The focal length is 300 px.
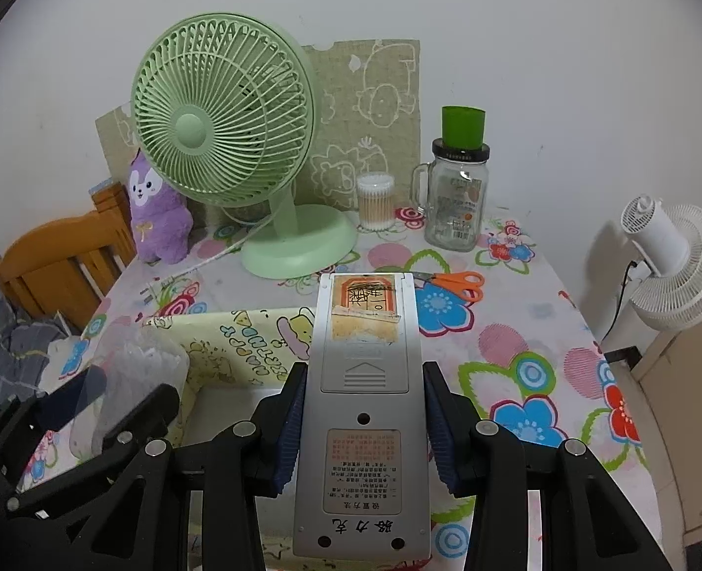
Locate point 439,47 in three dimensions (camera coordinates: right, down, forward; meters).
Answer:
(0.125, -0.355, 0.333)

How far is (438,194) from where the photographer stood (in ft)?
1.166

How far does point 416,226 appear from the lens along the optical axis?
0.447 m

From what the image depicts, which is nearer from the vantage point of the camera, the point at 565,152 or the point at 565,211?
the point at 565,152

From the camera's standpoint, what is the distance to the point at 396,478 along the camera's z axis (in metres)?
0.081

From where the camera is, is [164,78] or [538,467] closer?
[538,467]

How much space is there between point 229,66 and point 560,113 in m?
0.514

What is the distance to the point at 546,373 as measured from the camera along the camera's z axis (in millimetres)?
238

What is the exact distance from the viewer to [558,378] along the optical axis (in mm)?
230

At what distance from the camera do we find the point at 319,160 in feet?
1.516

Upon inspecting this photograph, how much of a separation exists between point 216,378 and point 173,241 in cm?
29.9

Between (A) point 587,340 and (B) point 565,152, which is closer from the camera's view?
(A) point 587,340

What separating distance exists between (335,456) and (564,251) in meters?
0.691

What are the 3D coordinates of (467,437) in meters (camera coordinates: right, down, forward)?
(0.031, 0.042, 0.071)

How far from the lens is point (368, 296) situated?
13.1 cm

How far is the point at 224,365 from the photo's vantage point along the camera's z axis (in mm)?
227

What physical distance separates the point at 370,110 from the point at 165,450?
0.472 m

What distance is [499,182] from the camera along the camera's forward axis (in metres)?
0.474

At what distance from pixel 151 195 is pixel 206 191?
20.3 centimetres

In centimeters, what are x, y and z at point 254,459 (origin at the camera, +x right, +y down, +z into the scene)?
(-2.6, 4.6, 6.8)

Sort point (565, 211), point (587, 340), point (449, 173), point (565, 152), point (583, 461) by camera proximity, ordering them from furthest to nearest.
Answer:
point (565, 211) > point (565, 152) > point (449, 173) > point (587, 340) > point (583, 461)

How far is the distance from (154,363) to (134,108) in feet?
0.913

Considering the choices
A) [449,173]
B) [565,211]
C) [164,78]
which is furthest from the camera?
[565,211]
